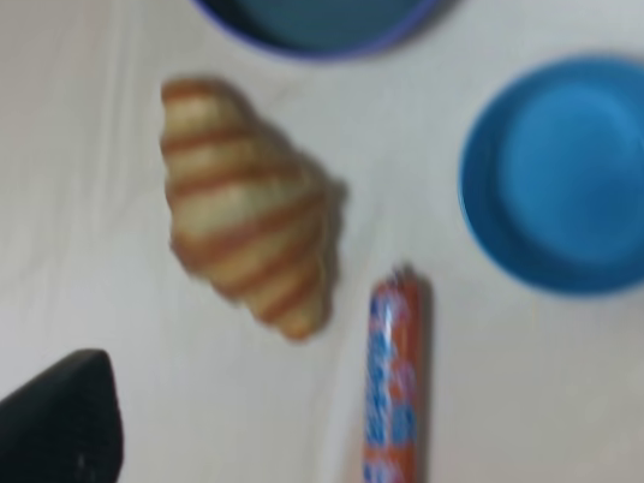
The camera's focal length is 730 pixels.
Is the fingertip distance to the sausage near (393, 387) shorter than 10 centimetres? No
